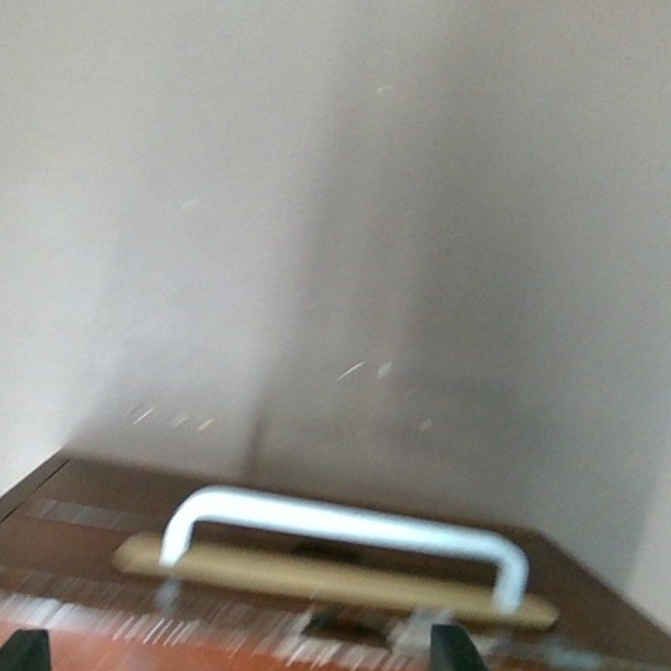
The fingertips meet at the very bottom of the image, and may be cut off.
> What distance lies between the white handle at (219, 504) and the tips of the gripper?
12.2 cm, roughly.
